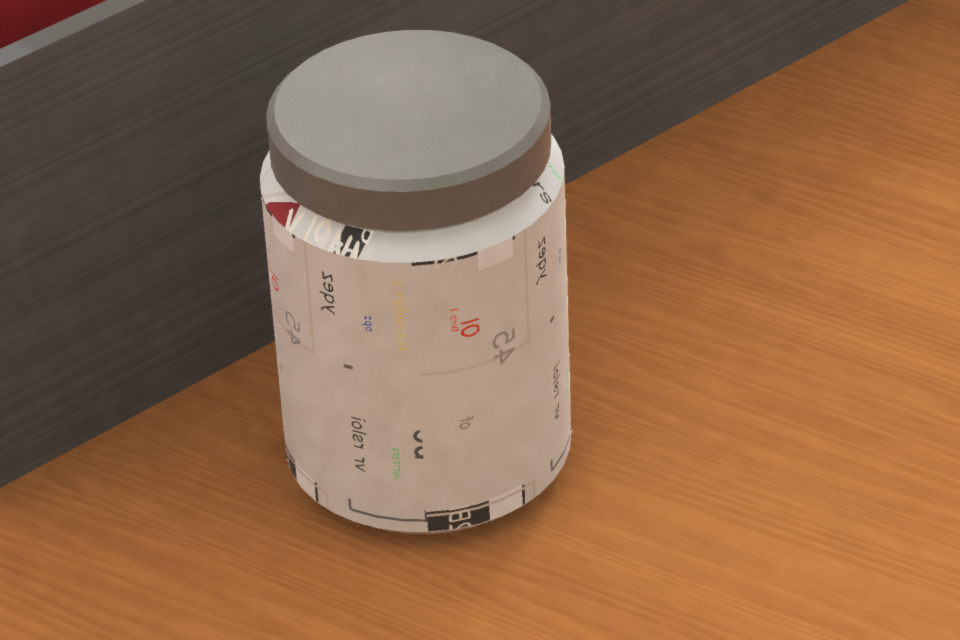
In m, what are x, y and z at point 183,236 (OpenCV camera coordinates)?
(-0.076, -0.021, 0.839)

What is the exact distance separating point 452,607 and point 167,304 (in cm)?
11.7

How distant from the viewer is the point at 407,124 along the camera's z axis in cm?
76.6

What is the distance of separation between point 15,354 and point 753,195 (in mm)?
225

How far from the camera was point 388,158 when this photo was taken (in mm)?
756

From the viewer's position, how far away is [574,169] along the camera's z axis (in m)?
0.932

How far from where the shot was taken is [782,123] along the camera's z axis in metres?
0.953

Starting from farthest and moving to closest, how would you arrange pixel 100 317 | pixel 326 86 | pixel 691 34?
pixel 691 34, pixel 100 317, pixel 326 86

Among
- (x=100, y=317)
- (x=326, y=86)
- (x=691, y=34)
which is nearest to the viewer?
(x=326, y=86)

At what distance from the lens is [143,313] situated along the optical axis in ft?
2.763

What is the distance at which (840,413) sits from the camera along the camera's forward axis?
84.7 centimetres

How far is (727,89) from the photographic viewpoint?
3.159 feet

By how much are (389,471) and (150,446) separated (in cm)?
8.1

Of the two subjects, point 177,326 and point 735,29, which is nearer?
point 177,326

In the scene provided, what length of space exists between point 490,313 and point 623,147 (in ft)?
0.595

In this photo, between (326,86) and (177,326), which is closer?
(326,86)

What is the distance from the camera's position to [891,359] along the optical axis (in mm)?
864

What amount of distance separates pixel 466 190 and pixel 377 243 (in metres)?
0.025

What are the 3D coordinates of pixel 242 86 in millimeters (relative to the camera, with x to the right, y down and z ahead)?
(-60, -59, 829)

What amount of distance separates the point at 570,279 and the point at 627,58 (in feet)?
0.233

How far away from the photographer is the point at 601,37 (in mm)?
914

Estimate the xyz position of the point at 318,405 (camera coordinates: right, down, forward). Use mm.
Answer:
(-39, 21, 796)
